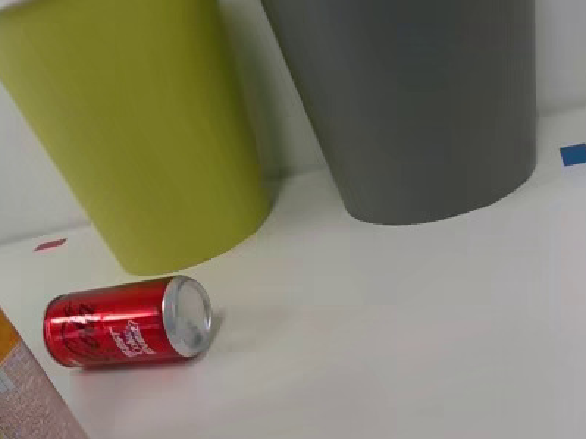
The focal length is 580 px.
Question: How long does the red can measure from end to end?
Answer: 0.113 m

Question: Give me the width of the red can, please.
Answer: 0.053 m

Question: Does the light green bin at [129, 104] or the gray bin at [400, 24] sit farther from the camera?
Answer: the light green bin

